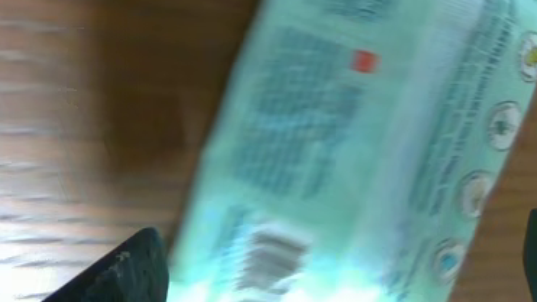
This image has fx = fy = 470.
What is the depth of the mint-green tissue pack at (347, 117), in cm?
12.3
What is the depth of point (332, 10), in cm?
11.1
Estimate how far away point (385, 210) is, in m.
0.12
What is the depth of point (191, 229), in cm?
12.0
